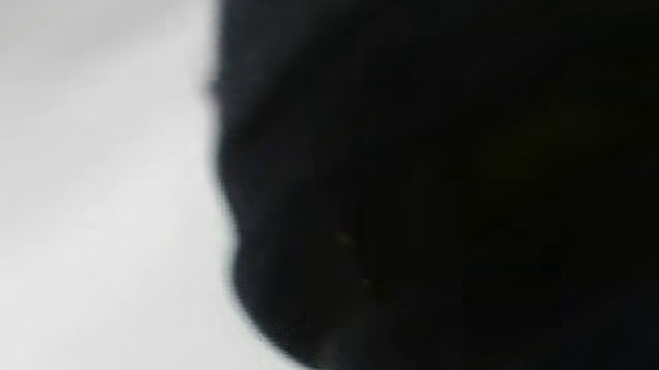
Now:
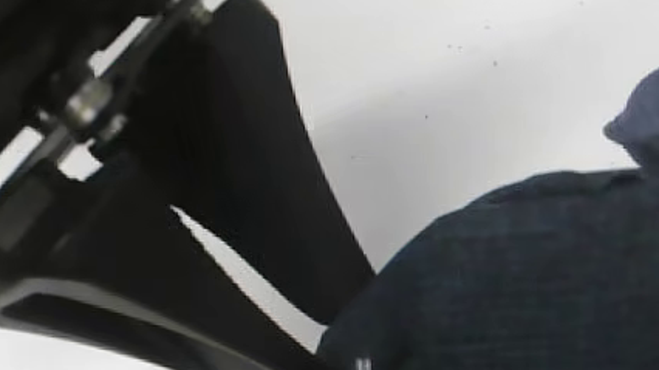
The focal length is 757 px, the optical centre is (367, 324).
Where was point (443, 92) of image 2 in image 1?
out of view
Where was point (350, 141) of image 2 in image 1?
out of view
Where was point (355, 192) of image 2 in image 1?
out of view
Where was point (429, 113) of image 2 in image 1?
out of view
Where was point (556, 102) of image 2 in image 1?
out of view
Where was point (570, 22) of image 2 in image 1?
out of view
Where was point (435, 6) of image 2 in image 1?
out of view
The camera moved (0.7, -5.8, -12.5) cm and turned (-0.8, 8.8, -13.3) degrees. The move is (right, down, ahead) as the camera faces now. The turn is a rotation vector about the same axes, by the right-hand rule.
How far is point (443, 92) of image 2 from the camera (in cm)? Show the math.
In image 1: out of view, so can't triangulate
Estimated depth ≈ 37.5 cm
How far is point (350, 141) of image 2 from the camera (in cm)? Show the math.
In image 1: out of view, so can't triangulate
Estimated depth ≈ 35.9 cm
